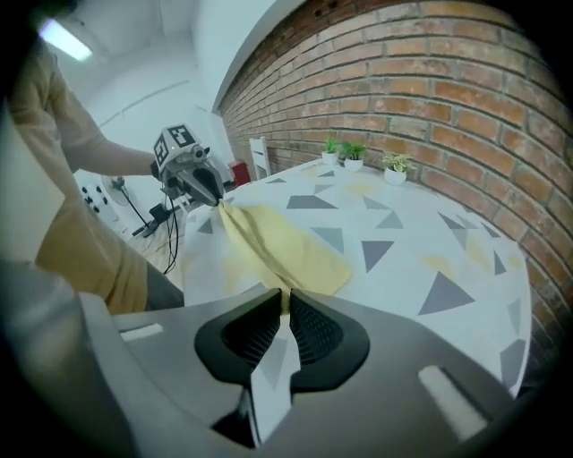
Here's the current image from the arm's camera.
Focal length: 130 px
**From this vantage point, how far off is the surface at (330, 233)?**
22.8 centimetres

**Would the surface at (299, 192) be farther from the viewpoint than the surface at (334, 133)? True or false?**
false

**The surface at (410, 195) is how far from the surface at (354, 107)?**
33.6 centimetres

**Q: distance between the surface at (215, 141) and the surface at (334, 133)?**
230.4 centimetres

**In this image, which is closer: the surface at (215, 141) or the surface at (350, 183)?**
the surface at (350, 183)

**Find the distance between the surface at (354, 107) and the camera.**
33.8 centimetres

